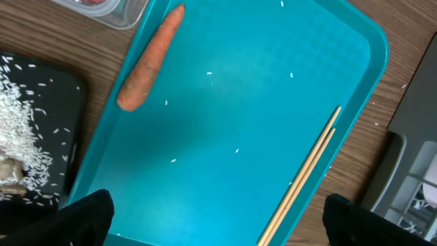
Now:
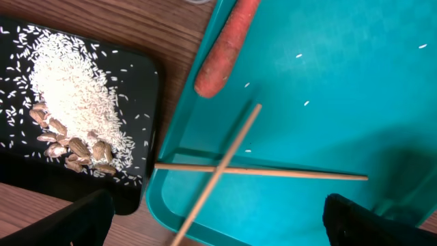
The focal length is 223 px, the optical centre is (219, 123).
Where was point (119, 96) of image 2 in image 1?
[35, 110]
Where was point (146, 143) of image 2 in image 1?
[65, 157]
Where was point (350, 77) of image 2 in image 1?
[247, 95]
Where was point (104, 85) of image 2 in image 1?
[17, 99]
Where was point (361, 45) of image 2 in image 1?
[253, 72]
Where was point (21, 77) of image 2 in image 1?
out of view
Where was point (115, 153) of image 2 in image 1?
[26, 171]
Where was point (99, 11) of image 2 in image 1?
[14, 25]
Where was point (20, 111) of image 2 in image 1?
out of view
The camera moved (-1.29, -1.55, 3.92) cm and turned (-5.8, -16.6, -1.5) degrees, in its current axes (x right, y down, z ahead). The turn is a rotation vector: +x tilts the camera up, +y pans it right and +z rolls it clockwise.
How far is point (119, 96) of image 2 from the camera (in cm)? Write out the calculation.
Match in image 1: (35, 110)
Lens distortion: small
Corrected for the turn = (35, 110) rotated by (5.8, 16.6, 1.5) degrees = (124, 88)
Parallax in y = 88 − 96 = -8 px, too small to triangulate
Depth by eye ≈ 24.8 cm
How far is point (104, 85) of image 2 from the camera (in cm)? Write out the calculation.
Match in image 1: (17, 99)
Lens distortion: small
Corrected for the turn = (17, 99) rotated by (5.8, 16.6, 1.5) degrees = (111, 78)
Parallax in x = 111 − 104 = 7 px, too small to triangulate
Depth by eye ≈ 24.5 cm
